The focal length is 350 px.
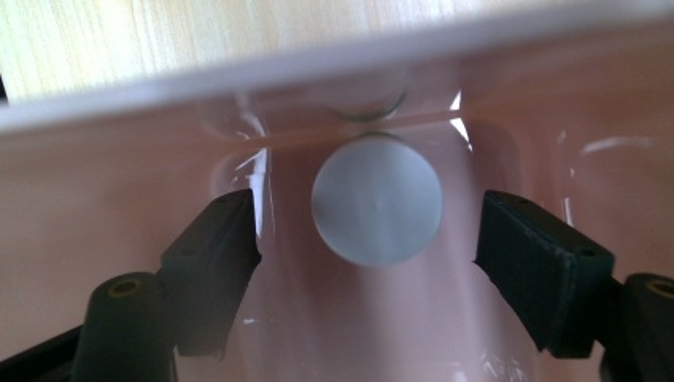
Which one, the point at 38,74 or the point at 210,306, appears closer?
the point at 210,306

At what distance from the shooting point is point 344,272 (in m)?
0.167

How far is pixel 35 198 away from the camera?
184 millimetres

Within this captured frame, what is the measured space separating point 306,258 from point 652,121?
6.26 inches

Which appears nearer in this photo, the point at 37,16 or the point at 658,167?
the point at 658,167

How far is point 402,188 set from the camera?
10.3 centimetres

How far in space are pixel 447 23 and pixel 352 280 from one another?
0.404ft

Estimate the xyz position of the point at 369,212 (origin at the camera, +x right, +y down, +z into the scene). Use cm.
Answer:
(1.0, 0.7, 10.6)

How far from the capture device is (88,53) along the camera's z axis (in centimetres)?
17.0

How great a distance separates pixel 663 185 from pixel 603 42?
0.212 feet

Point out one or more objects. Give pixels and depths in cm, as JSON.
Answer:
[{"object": "pink inner wall", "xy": [97, 198], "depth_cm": 18.0}]

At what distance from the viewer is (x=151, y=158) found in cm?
17.3

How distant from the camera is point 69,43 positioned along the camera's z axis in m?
0.171

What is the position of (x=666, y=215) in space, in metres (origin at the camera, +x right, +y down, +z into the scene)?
(0.139, 0.011, 0.144)

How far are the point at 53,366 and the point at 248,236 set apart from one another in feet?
0.152

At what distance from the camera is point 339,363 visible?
0.573ft

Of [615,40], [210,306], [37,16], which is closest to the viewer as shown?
[210,306]

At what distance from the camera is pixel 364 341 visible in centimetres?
17.1
